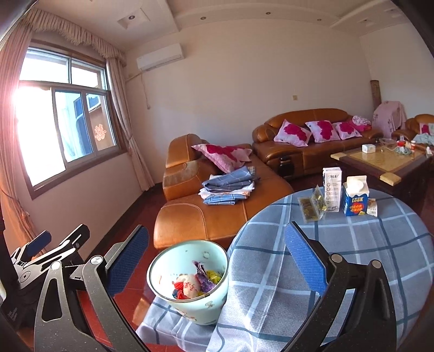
Comparing the point at (114, 99) with the point at (300, 87), the object at greater depth is the point at (300, 87).
Comparing how far the point at (155, 162) and the point at (190, 152) are from the camera, the farther is the point at (155, 162).
The camera is separated from the point at (217, 130) by 267 cm.
